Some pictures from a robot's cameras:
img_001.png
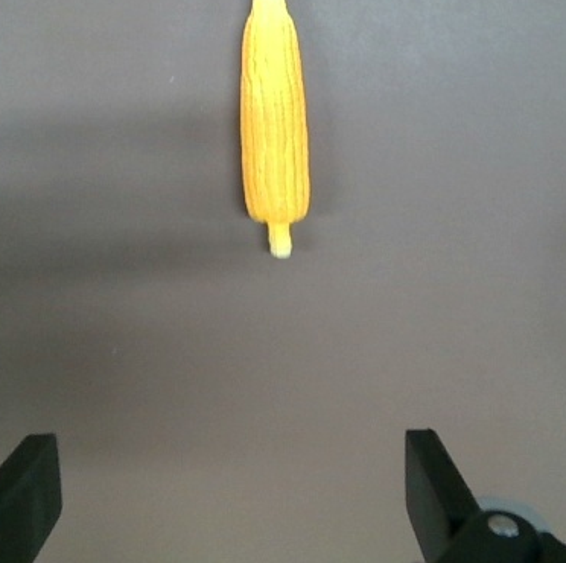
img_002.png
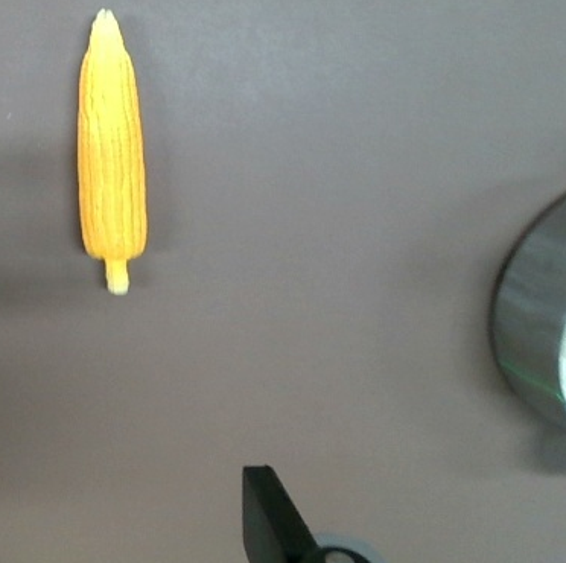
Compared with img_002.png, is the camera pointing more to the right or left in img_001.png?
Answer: left
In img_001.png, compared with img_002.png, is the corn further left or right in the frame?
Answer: right
